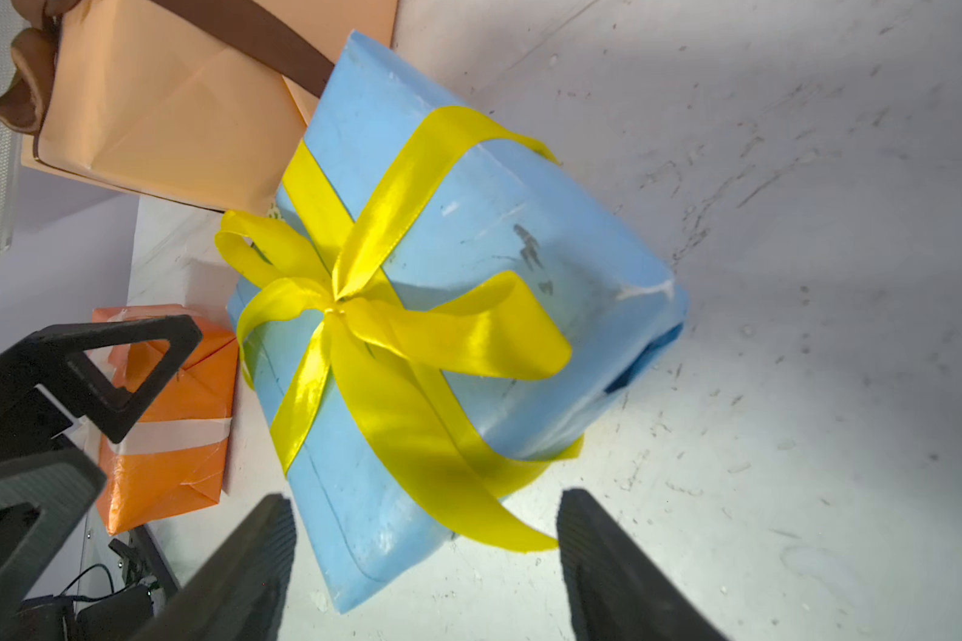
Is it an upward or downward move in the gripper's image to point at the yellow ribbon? Up
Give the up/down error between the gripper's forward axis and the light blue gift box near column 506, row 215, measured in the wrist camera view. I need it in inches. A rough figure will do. Up by 2 inches
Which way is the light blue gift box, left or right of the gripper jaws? Right
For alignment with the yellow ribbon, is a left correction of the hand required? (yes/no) Yes
